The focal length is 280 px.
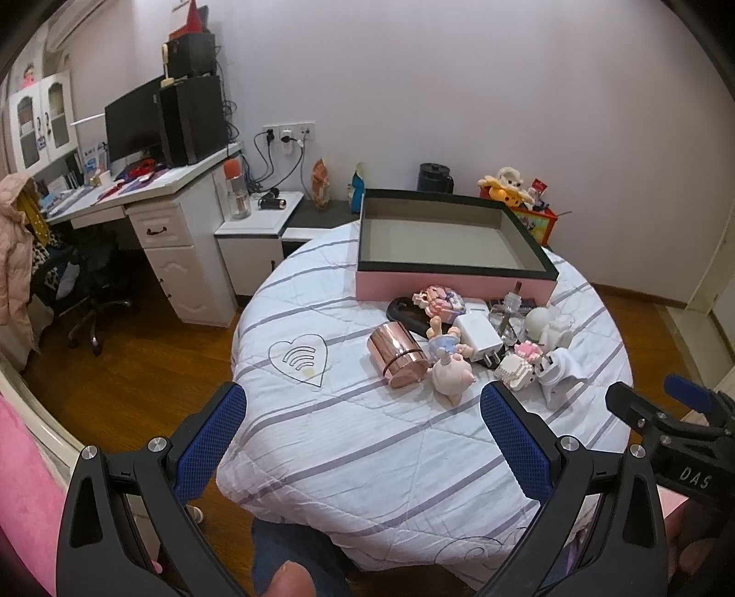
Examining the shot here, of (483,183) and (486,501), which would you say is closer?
(486,501)

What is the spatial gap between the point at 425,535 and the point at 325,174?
1.273 metres

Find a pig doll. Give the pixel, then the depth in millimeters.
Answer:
(450, 374), 248 millimeters

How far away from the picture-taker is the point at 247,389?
10.62 inches

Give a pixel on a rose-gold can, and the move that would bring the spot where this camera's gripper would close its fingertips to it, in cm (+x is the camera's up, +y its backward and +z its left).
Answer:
[398, 354], offset (-1.4, -13.0, -3.5)

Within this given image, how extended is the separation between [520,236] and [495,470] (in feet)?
1.262

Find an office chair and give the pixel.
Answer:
(87, 285)

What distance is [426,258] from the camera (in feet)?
1.408

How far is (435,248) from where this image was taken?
45.1cm

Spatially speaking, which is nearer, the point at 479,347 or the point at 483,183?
the point at 479,347

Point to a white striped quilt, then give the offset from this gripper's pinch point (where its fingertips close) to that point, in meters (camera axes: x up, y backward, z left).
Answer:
(368, 441), offset (-0.090, -0.101, -0.007)

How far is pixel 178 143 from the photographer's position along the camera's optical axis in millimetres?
812

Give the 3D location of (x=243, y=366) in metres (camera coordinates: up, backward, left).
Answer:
(-0.071, -0.291, 0.131)

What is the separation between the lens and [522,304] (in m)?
0.346

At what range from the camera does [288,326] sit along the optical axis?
0.327m

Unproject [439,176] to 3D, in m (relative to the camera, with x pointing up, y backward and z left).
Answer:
(0.512, -1.039, -0.319)

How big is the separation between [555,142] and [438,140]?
0.592 metres

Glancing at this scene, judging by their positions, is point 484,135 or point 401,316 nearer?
point 401,316

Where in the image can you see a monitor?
(137, 129)

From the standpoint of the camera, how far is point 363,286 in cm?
35.0

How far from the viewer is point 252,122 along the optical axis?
3.493ft

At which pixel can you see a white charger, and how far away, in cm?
(478, 333), 28.8 cm

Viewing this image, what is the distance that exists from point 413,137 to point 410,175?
18.2 centimetres
